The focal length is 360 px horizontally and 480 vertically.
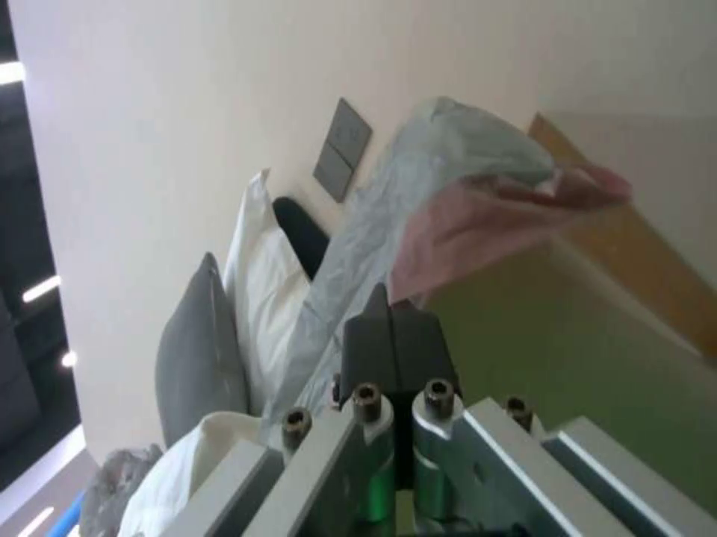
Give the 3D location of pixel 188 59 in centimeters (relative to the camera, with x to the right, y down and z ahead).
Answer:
(-46.6, -43.6, 98.7)

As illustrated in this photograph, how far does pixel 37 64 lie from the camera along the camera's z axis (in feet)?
4.67

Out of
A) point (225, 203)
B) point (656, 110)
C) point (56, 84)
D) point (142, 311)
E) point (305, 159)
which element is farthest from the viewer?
point (142, 311)

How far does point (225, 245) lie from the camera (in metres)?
1.21

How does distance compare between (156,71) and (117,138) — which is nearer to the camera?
(156,71)

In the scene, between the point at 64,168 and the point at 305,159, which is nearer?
the point at 305,159

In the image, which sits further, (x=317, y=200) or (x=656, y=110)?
(x=317, y=200)

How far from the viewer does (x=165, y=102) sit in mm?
1102

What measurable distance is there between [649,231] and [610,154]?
0.11 m

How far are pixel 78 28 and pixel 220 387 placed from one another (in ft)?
3.61

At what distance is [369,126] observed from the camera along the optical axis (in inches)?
30.76

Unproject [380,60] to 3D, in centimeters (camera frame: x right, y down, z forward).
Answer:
(4.2, -31.3, 71.6)

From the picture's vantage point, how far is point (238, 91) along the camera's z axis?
93.6 cm

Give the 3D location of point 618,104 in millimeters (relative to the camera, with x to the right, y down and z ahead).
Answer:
(397, -191, 549)

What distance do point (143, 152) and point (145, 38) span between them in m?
0.32

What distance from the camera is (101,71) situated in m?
1.22

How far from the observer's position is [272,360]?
0.81 m

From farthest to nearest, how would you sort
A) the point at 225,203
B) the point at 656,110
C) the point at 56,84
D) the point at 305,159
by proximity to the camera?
the point at 56,84, the point at 225,203, the point at 305,159, the point at 656,110

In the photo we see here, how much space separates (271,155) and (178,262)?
68.3 cm

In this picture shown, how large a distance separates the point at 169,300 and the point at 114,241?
13.90 inches

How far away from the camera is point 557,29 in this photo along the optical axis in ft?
1.82

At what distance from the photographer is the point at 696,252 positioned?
1.865ft

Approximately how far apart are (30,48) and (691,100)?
2016mm
